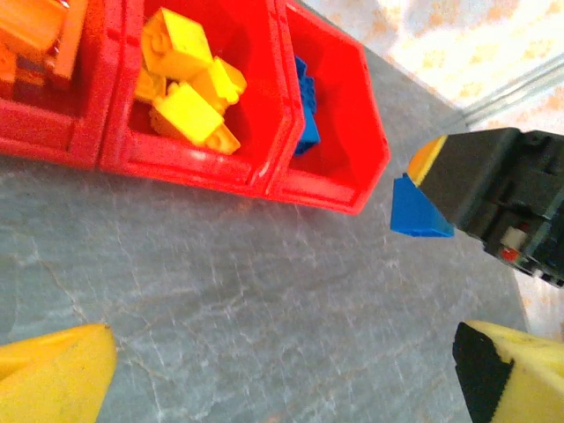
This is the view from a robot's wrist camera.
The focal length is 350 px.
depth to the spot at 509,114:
729 mm
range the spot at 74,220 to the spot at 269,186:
137 mm
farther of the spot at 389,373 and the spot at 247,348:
The spot at 389,373
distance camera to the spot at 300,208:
345 mm
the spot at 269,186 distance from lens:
274 mm
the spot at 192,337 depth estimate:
239 mm
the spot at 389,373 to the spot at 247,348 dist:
168 mm
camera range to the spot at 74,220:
218 mm
